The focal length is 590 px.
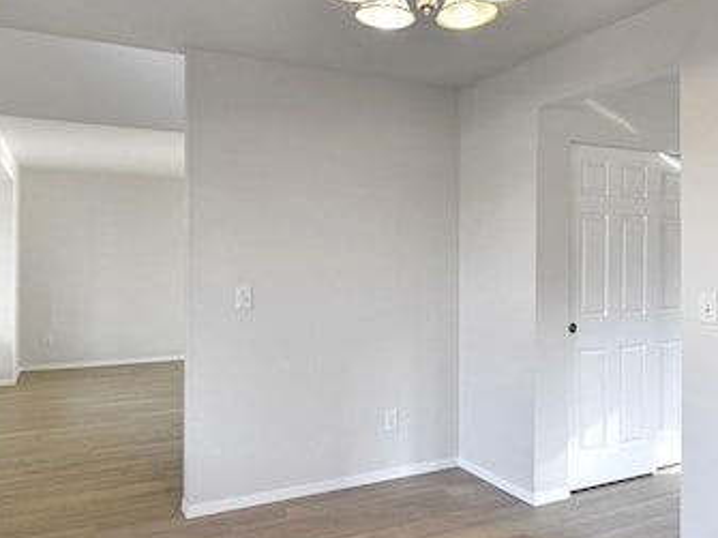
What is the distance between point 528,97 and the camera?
324 centimetres

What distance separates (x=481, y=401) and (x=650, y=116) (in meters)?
1.98

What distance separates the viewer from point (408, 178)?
11.9ft

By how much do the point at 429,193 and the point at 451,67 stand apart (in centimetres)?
77

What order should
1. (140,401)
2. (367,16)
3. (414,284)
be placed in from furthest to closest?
(140,401) → (414,284) → (367,16)

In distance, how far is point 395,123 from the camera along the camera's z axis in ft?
11.8

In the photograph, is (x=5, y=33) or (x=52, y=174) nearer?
(x=5, y=33)

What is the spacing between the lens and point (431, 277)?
373 centimetres

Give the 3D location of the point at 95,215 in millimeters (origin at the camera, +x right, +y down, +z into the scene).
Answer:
(-3383, -696, 7613)

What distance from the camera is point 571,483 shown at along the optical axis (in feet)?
11.2

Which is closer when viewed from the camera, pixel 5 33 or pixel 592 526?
pixel 592 526

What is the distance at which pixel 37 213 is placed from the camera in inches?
289

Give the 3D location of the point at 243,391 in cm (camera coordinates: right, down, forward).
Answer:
(-62, 65, 320)

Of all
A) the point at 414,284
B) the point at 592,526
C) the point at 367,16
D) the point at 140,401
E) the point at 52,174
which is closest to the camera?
the point at 367,16

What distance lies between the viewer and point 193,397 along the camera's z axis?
3097 mm

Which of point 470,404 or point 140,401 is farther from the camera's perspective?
point 140,401

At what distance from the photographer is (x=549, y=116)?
3215 millimetres

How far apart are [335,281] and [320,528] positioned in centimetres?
130

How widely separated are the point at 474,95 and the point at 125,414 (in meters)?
3.93

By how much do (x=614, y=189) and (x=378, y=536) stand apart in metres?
2.32

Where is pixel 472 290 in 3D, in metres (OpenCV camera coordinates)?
(0.71, 0.13, 3.70)

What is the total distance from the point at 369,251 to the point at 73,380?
4647 millimetres

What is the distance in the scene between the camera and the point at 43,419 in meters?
5.03
